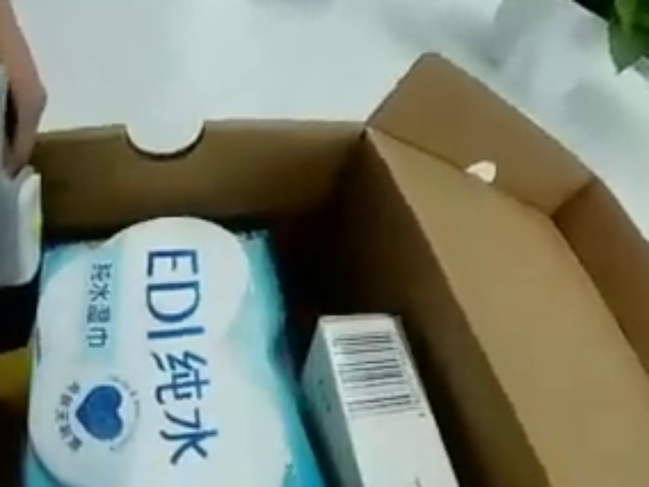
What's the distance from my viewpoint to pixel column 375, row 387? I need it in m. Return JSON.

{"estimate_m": 0.131}

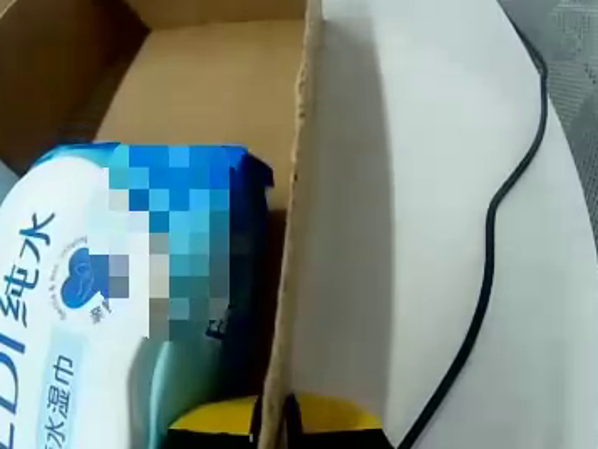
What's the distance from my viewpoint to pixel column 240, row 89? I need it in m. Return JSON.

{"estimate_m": 0.179}

